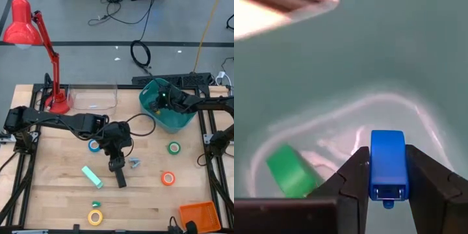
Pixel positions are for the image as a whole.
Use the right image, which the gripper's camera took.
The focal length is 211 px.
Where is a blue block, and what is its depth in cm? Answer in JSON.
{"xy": [387, 165], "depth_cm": 9.2}
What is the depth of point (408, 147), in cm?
10.1
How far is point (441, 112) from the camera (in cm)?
16.5
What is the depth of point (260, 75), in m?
0.183
